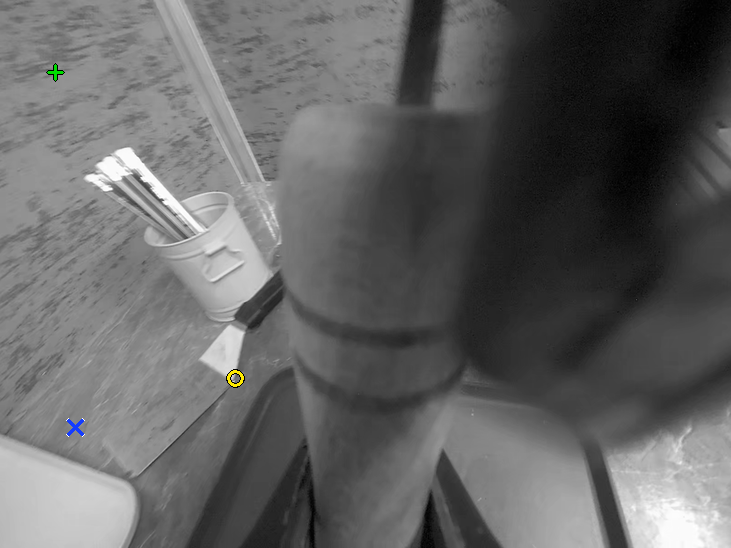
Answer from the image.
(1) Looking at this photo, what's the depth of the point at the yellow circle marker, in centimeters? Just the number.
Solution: 31.7
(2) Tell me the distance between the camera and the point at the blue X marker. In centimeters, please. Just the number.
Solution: 32.0
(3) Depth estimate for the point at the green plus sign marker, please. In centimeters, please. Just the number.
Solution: 38.0
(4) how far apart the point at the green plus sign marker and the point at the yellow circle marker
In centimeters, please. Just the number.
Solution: 42.2
